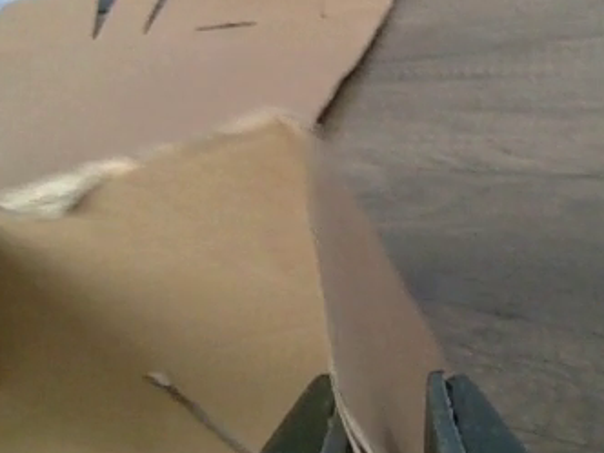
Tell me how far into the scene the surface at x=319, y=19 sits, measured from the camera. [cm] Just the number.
49.0

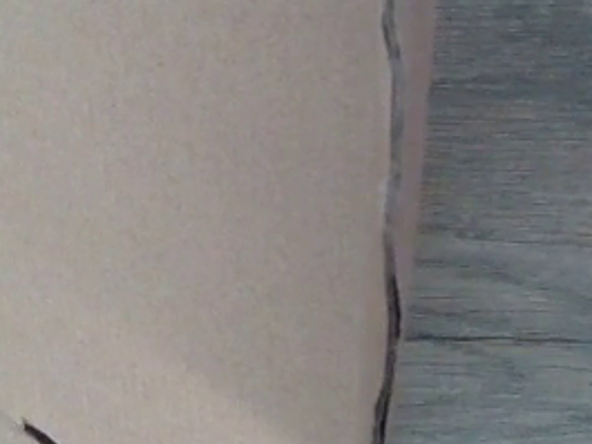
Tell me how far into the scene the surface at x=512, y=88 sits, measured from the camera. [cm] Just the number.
27.0

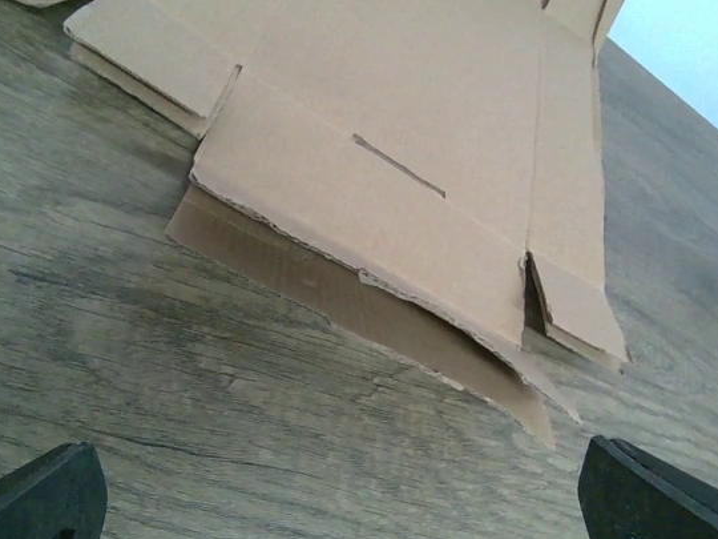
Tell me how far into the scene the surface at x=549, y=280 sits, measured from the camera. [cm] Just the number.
29.0

